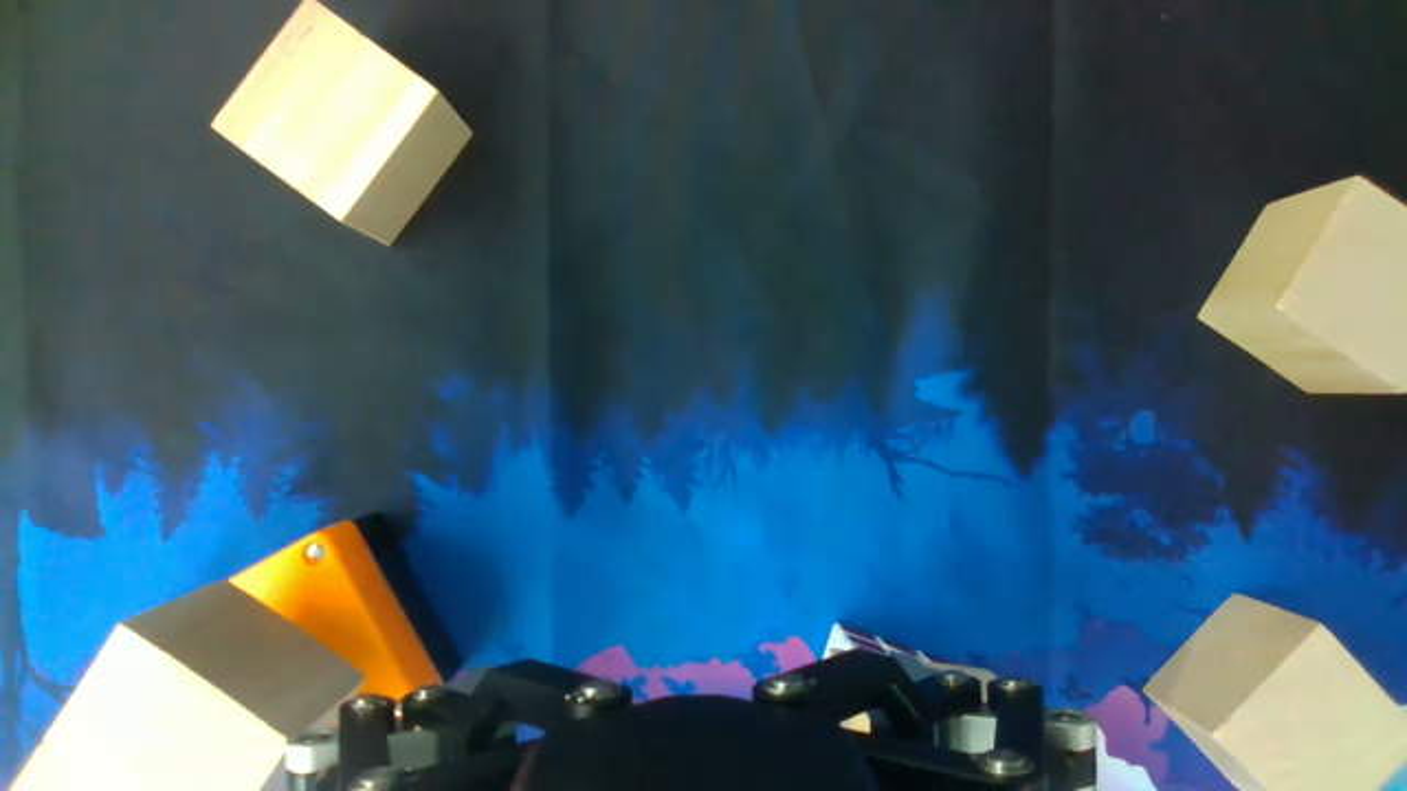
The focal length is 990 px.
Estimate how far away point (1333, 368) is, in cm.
38.7
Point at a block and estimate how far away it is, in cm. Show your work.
Pixel: (335, 117)
Edges: (296, 190), (394, 58)
Size in the image = √((394 − 296)² + (190 − 58)²) = 164 px
Actual size ≈ 6.0 cm
Distance from the camera = focal length × actual size ÷ size in the image = 990 × 6.0 ÷ 164 = 36.2 cm
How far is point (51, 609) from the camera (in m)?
0.417
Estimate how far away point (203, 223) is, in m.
0.419
